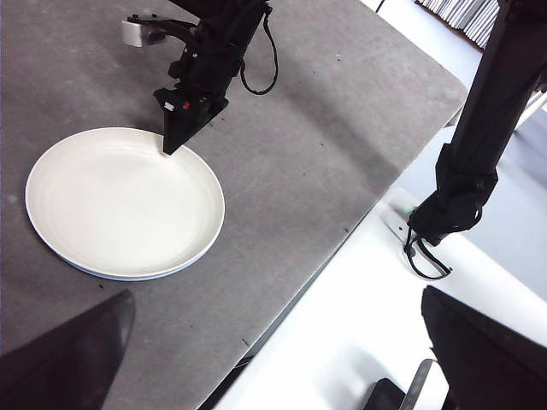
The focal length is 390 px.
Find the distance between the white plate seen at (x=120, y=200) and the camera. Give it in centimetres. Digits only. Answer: 45.7
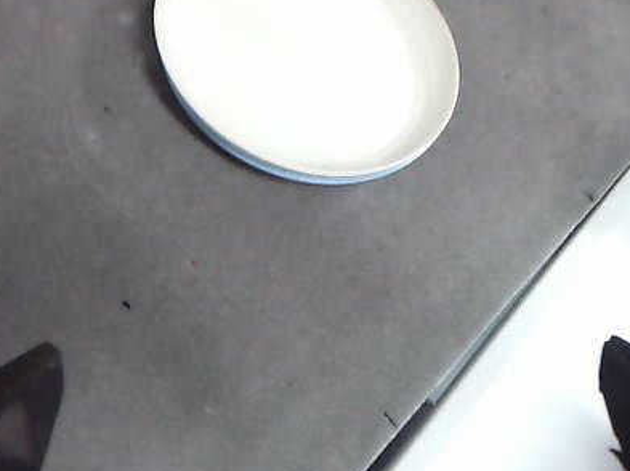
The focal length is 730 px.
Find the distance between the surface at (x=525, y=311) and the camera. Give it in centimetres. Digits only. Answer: 47.0
